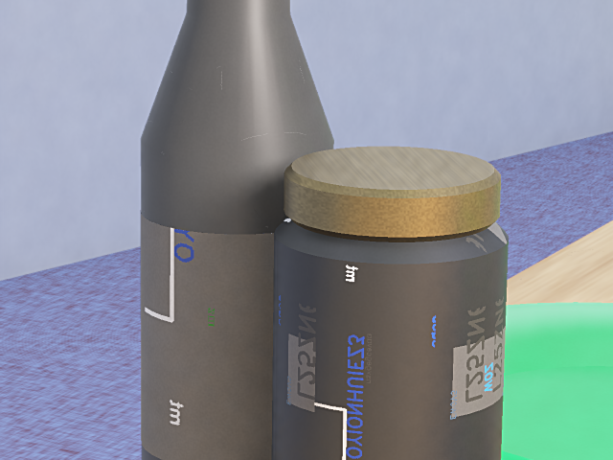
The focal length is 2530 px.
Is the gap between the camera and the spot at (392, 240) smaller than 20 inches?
no
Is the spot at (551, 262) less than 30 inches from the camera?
no
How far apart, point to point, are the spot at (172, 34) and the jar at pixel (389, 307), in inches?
131.3
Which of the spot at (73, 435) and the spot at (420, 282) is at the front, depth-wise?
spot at (420, 282)
